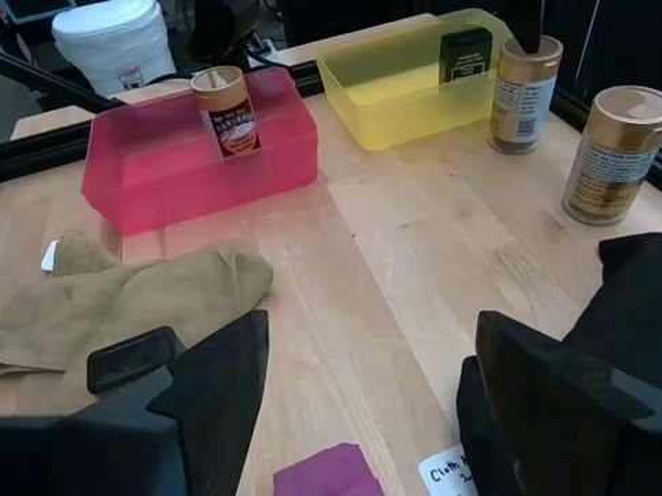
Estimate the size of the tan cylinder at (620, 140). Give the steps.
Physical size ≈ 12.1 cm
Opposite edges: (588, 222), (642, 86)
Apparent size = √((642 − 588)² + (222 − 86)²) = 146 px
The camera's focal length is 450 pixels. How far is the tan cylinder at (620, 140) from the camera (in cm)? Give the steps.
Depth = focal length × physical size ÷ apparent size = 450 × 12.1 ÷ 146 = 37.3 cm
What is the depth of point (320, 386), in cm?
34.5
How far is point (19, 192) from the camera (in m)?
0.586
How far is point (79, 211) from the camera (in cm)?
54.0
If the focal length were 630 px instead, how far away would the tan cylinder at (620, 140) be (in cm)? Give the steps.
Depth = focal length × physical size ÷ apparent size = 630 × 12.1 ÷ 146 = 52.2 cm
